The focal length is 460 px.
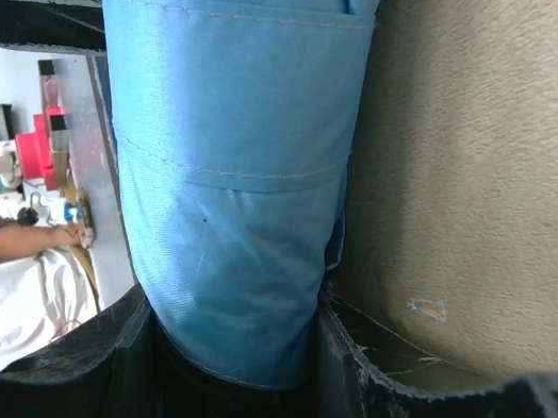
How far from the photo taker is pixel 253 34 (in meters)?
0.087

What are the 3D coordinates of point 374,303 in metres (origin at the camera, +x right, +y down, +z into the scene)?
(0.024, 0.025, 0.121)

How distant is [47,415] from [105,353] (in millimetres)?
25

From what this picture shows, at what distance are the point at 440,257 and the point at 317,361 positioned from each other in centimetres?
3.8

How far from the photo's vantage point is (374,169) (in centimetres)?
11.2

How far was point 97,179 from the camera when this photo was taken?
1.746 feet

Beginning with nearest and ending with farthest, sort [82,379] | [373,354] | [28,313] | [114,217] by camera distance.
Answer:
1. [82,379]
2. [373,354]
3. [114,217]
4. [28,313]

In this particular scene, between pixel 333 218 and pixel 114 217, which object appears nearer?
pixel 333 218

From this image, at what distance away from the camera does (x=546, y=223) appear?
7.7 cm

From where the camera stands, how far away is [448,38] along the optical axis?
8.7cm

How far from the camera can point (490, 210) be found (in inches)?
3.38

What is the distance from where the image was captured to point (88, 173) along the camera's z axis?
1.955ft

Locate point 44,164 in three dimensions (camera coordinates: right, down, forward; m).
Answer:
(-0.530, -0.101, 1.008)

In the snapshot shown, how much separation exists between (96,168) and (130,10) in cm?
47.6

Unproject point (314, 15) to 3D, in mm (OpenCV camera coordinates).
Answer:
(6, -36, 87)

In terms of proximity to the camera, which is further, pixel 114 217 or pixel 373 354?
pixel 114 217

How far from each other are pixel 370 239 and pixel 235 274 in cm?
3.9

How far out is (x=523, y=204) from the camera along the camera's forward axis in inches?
3.15

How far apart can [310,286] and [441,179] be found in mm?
37

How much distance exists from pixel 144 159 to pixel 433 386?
7.0 centimetres

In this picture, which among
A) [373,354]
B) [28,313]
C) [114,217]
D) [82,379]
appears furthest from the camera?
[28,313]

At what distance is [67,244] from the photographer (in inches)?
42.85
